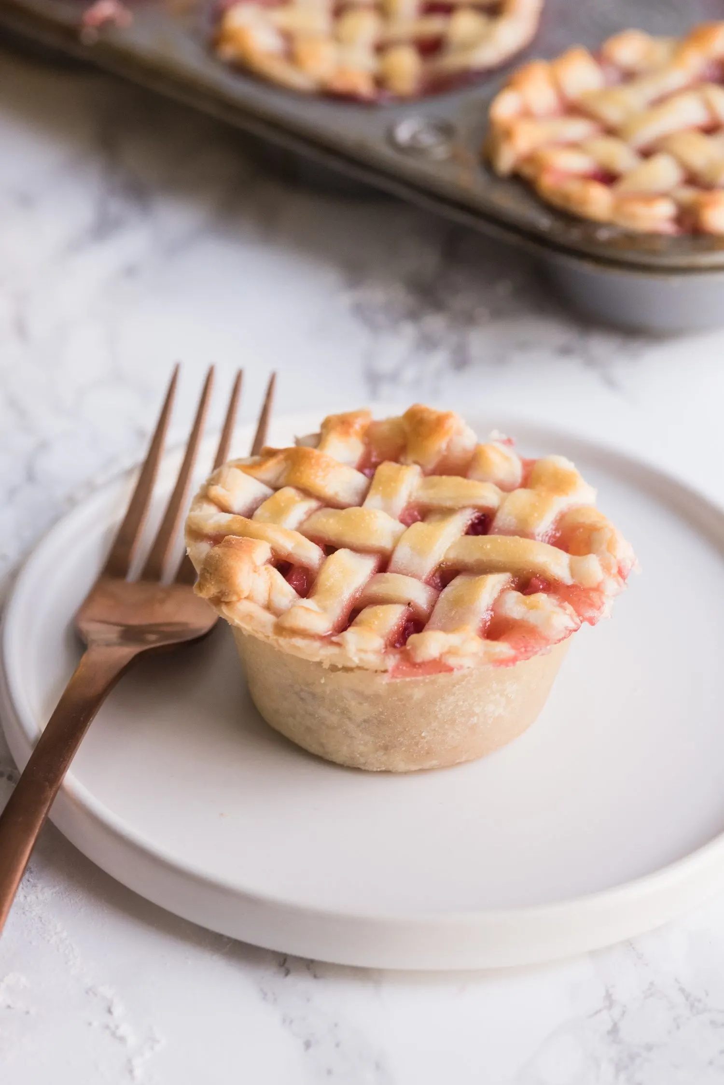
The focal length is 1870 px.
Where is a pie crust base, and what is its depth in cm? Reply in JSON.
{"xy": [395, 709], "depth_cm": 33.1}
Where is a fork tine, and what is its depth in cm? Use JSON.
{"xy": [140, 492], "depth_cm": 38.7}
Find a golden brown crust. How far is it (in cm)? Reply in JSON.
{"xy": [404, 545], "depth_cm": 33.7}
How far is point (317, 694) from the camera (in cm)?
33.4
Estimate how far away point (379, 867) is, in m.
0.323
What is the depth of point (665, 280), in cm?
44.3
